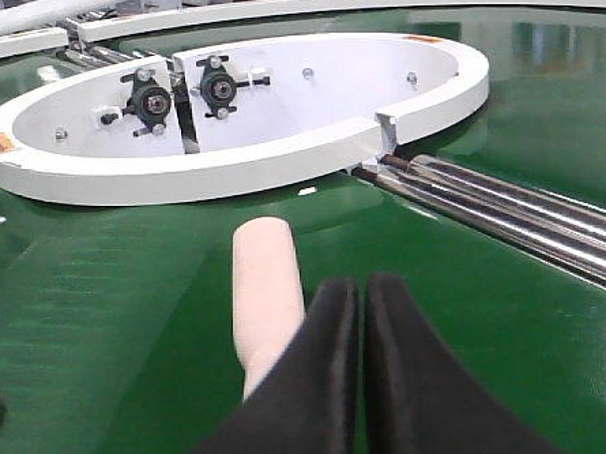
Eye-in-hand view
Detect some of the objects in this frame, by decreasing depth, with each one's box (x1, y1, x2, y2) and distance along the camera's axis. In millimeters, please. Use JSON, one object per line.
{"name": "black plastic part", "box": [199, 68, 237, 116], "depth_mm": 1113}
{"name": "pale pink rounded stick", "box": [233, 217, 305, 399], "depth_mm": 342}

